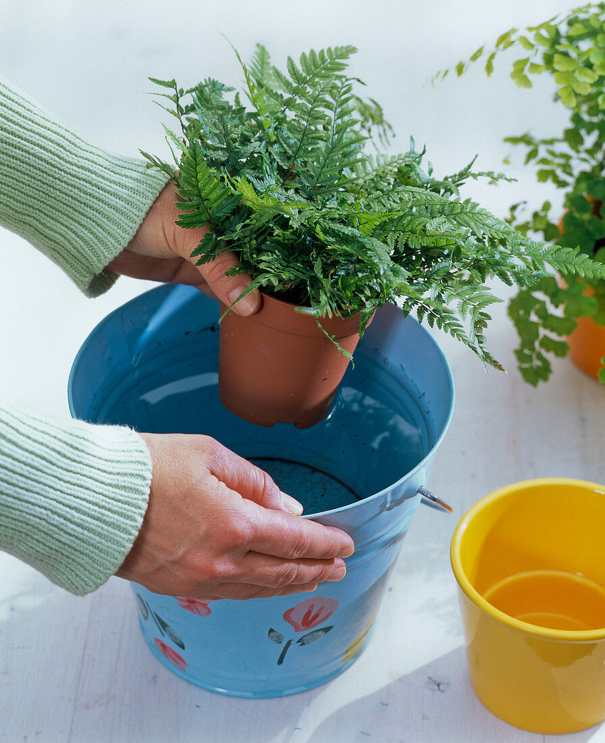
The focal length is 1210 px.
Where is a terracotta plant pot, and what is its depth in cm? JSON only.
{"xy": [282, 364], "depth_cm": 84.5}
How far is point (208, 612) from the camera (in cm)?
85.0
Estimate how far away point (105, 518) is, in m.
0.75
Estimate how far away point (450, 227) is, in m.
0.79
